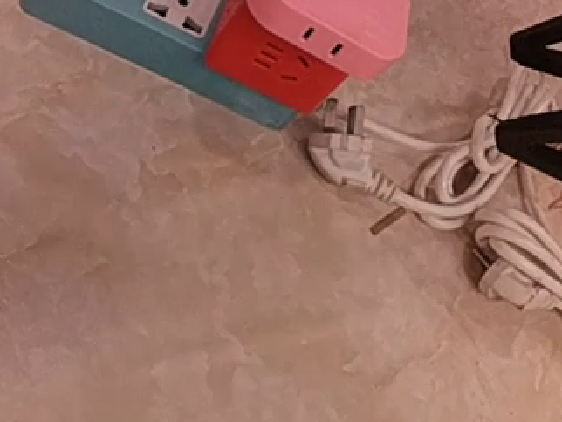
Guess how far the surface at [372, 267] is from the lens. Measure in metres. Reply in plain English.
In this image, the depth of the surface at [372, 267] is roughly 0.329 metres.

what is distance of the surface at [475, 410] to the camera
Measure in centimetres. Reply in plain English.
From the lens, the surface at [475, 410] is about 32.8 centimetres away.

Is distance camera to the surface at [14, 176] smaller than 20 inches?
yes

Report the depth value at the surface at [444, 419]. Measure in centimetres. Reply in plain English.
Along the camera's viewing axis, the surface at [444, 419] is 31.6 centimetres out.

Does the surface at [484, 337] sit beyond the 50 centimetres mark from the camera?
no

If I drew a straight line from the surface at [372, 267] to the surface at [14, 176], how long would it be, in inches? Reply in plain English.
The straight-line distance between the surface at [372, 267] and the surface at [14, 176] is 7.4 inches.

